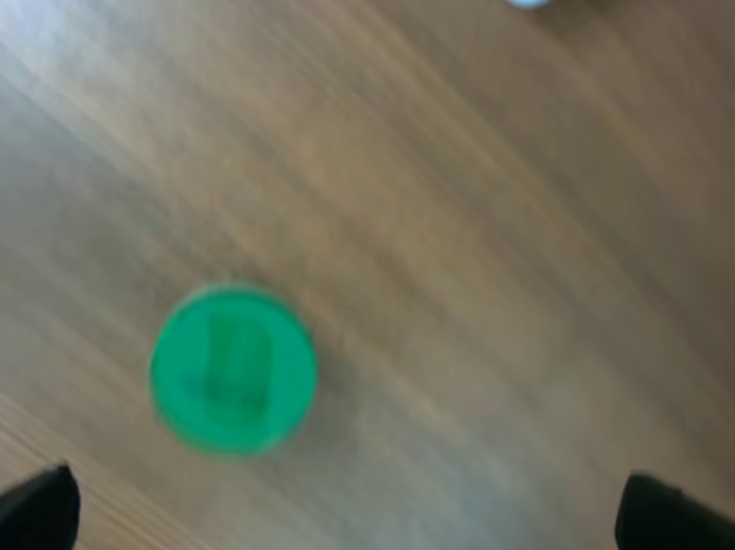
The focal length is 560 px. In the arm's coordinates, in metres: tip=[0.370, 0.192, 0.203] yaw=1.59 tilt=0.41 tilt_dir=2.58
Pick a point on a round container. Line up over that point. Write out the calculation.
Round container: pixel (232, 365)
Where the gripper would land: (260, 325)
Error right in the picture: about -0.014 m
Error up in the picture: about -0.020 m
Picture right, in the arm's axes = (cos(yaw), sin(yaw)) = (cos(1.59), sin(1.59)) = (-0.019, 1.000)
Picture up, in the arm's axes = (-sin(yaw), cos(yaw)) = (-1.000, -0.019)
Move = error right * picture right + error up * picture up = -0.014 * (-0.019, 1.000) + (-0.020) * (-1.000, -0.019) = (0.020, -0.014) m
Goal = tip + move = (0.370, 0.192) + (0.020, -0.014) = (0.390, 0.178) m
Distance to move = sqrt(0.020^2 + (-0.014)^2) = 0.024 m
Lined up before the move (within 0.02 m)? 0.024 >= 0.02, so no
